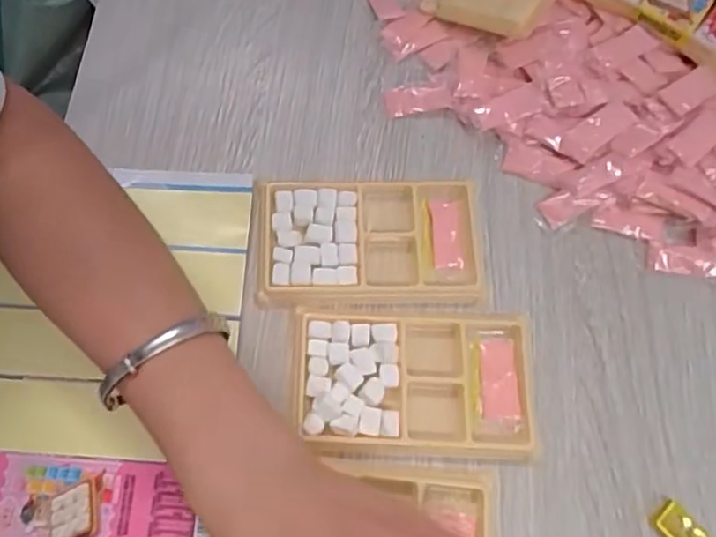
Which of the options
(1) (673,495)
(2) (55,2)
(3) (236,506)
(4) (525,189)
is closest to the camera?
(3) (236,506)

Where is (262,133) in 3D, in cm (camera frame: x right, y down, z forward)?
(-6.3, -8.9, 40.9)

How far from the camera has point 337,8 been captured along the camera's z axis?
0.443 m

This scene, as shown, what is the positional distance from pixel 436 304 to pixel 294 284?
8.6cm

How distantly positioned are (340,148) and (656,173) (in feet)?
0.642

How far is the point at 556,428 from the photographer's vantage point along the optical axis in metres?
0.378

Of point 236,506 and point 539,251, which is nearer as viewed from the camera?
point 236,506

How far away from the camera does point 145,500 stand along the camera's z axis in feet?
1.125

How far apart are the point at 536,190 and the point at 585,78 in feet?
0.289

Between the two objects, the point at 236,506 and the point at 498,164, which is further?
the point at 498,164

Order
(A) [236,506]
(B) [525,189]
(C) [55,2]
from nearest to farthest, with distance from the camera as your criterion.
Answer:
1. (A) [236,506]
2. (B) [525,189]
3. (C) [55,2]

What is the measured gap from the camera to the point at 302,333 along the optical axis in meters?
0.373

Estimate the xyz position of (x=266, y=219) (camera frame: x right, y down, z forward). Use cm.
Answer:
(-5.7, -3.1, 39.0)

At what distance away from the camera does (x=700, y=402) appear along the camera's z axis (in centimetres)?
39.2

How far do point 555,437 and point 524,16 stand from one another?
10.15 inches

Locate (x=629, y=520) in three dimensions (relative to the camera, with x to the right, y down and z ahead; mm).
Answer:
(141, 131, 370)

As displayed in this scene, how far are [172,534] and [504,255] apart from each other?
0.244 m

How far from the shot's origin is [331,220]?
39.1 cm

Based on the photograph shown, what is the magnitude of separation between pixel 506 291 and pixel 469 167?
0.083m

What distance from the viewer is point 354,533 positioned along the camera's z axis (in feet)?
0.927

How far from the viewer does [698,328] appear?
15.94 inches

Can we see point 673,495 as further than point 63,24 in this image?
No

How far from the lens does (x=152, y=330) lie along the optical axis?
28.5cm
